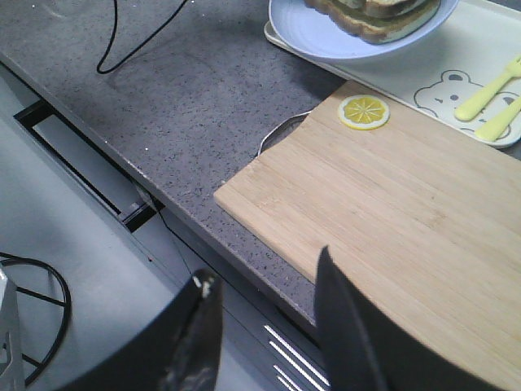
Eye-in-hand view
Say how far the lemon at pixel [362, 112] is from the bread at pixel [375, 30]. (in cm)
10.1 centimetres

What is the depth value of the bread at pixel [375, 30] (cm)?
47.9 centimetres

How wide is the lemon at pixel [362, 112], so I know how far to open the claw (cm)?
5.8 centimetres

